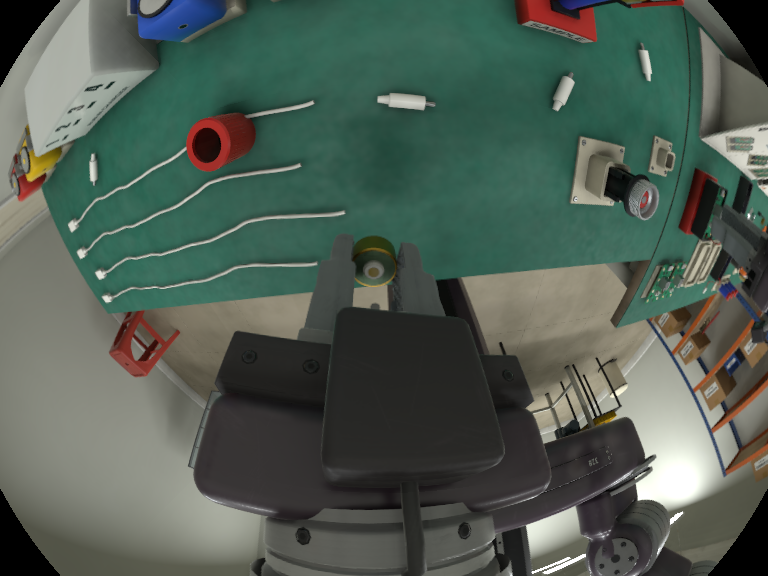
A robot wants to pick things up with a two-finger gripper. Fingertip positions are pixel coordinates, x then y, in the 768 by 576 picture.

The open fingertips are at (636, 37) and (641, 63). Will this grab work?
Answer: No

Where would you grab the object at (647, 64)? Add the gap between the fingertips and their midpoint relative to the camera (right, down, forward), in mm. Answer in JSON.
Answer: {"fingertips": [[628, 59], [654, 65]], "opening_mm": 56, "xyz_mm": [282, -246, 99]}

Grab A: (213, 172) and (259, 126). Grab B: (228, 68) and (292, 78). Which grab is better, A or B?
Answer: A

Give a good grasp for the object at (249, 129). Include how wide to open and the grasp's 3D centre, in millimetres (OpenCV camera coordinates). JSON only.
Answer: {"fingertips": [[219, 181], [260, 104]], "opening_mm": 81, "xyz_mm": [-124, -121, 173]}

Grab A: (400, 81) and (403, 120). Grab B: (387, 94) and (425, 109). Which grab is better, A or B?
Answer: A

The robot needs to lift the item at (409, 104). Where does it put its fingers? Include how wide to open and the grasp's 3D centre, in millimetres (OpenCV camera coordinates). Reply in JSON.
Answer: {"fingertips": [[405, 120], [407, 83]], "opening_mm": 33, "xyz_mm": [18, -150, 172]}

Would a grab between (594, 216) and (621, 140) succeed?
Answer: No

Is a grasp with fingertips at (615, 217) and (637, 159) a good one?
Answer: Yes

